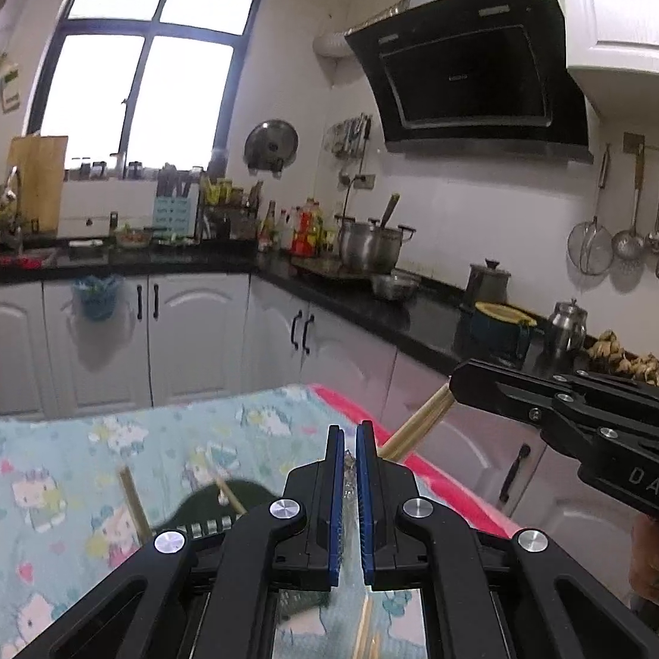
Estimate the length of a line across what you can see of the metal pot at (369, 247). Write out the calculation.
Real span: about 20.9 cm
Edge pixels: (340, 241), (399, 251)
Apparent span = sqrt((399 - 340)^2 + (251 - 241)^2) = 60 px
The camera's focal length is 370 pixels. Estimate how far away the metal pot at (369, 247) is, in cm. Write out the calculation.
Distance = focal length * real span / apparent span = 370 * 20.9 / 60 = 128.9 cm
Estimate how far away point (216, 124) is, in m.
1.610
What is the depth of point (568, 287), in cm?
96.2
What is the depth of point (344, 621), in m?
0.321
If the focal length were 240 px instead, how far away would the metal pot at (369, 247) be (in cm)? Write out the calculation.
Distance = focal length * real span / apparent span = 240 * 20.9 / 60 = 83.6 cm
